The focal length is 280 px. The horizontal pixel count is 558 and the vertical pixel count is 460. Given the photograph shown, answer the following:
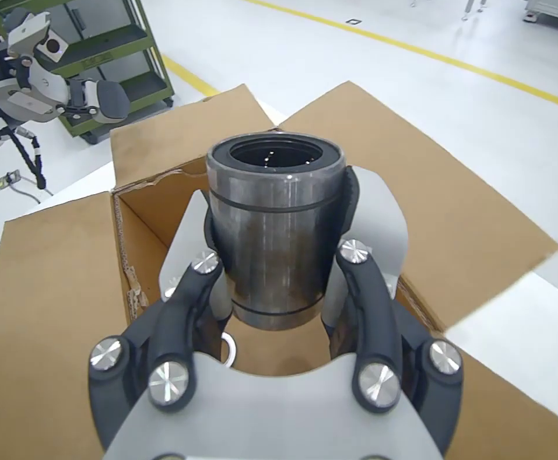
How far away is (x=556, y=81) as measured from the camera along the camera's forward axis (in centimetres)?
158.9

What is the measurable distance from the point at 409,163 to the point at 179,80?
6.908ft

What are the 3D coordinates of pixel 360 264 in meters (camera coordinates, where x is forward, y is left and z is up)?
(0.086, -0.024, -0.011)

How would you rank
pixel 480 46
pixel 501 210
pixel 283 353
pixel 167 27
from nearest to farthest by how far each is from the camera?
pixel 501 210 < pixel 283 353 < pixel 480 46 < pixel 167 27

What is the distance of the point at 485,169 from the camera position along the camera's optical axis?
1282 millimetres

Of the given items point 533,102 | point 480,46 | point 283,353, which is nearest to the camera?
point 283,353

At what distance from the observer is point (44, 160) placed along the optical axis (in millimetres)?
1507

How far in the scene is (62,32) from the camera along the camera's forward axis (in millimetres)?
1292

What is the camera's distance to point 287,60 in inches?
78.10

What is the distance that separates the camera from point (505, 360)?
34.3 centimetres

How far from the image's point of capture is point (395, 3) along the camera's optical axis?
2.497 m

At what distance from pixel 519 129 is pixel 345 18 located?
74.17 inches

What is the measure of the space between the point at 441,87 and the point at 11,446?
219.5 cm

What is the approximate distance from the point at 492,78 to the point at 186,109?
2.176m

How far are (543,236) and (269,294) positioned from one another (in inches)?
9.80

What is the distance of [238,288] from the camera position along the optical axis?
0.381 ft

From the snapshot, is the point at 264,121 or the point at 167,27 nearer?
the point at 264,121

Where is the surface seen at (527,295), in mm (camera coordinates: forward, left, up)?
(375, -344, -94)

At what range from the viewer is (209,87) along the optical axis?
6.015 ft

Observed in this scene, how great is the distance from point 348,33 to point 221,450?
2.812m

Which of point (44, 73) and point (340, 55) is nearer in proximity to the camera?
point (44, 73)

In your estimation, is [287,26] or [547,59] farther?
[287,26]

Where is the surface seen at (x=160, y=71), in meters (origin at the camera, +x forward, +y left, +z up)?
(1.541, 0.718, 0.930)
